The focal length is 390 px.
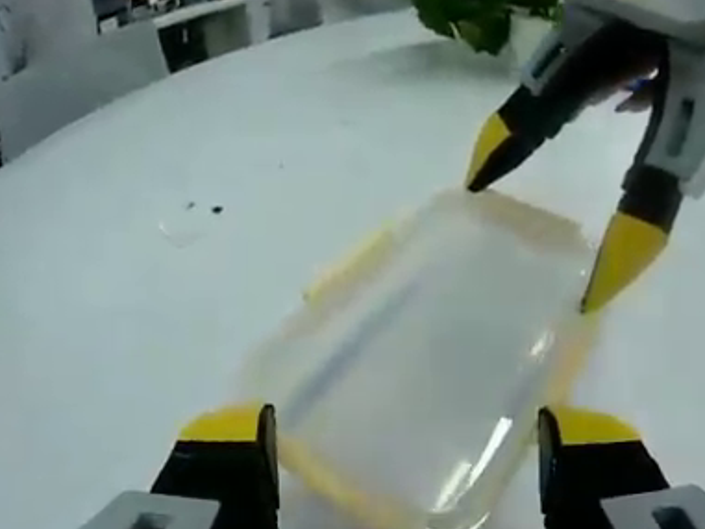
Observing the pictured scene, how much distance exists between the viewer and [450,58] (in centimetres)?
68.1

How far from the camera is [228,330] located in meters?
0.249

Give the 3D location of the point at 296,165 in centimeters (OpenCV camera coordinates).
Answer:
(-5.9, -10.1, 39.6)

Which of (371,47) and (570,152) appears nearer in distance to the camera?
(570,152)

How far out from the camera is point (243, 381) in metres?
0.220

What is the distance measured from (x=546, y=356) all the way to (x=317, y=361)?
13.6 cm

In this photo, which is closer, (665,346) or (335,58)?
(665,346)

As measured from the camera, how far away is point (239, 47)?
103.91 inches

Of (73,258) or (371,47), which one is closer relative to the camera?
(73,258)

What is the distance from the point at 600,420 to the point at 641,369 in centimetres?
16.0

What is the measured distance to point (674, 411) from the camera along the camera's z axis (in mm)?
165

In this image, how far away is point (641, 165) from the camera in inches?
4.76

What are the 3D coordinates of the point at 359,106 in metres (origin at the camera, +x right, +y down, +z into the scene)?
(0.006, -0.212, 0.501)

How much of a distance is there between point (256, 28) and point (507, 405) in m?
3.056

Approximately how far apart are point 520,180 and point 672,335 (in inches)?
8.10

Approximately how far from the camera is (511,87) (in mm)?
544

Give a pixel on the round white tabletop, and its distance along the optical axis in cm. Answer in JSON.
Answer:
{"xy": [82, 320], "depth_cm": 26.0}

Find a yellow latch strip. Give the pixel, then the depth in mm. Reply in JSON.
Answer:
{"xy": [332, 483], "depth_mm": 172}

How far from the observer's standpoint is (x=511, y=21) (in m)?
0.507
